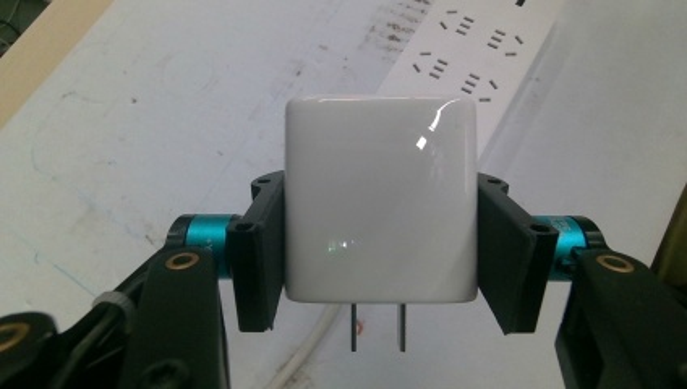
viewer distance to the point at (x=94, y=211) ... 284mm.
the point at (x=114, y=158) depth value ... 296mm.
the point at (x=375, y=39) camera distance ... 300mm.
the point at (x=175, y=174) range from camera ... 285mm.
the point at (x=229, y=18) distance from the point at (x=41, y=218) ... 234mm.
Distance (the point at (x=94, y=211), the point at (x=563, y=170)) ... 365mm.
